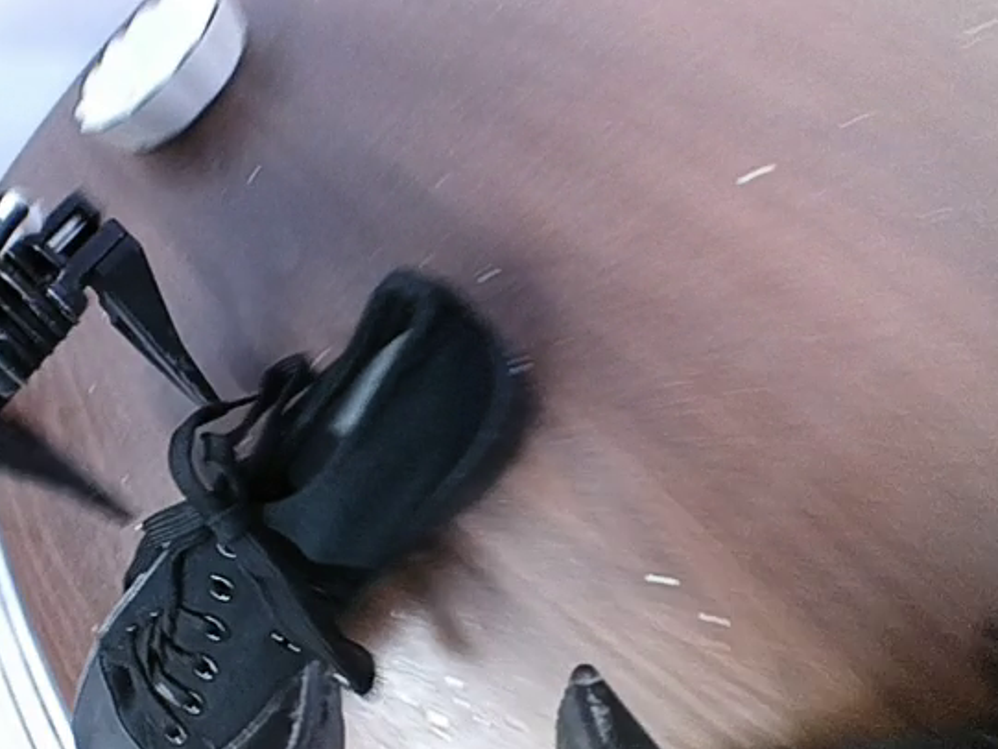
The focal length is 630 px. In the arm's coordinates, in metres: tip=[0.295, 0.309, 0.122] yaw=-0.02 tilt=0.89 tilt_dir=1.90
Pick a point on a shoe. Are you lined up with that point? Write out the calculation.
Shoe: pixel (347, 462)
Where the gripper would land, going straight down: (579, 651)
Gap right in the image ~ -0.054 m
Gap up in the image ~ 0.059 m
Image right, in the arm's axes = (cos(yaw), sin(yaw)) = (cos(-0.02), sin(-0.02)) = (1.000, -0.020)
Image up, in the arm's axes = (-sin(yaw), cos(yaw)) = (0.020, 1.000)
Move = gap right * image right + gap up * image up = -0.054 * (1.000, -0.020) + 0.059 * (0.020, 1.000) = (-0.053, 0.060) m
New position = tip + move = (0.295, 0.309) + (-0.053, 0.060) = (0.242, 0.369) m
Distance to move = sqrt((-0.053)**2 + 0.060**2) = 0.080 m
Lined up (within 0.02 m)? 0.080 >= 0.02, so no
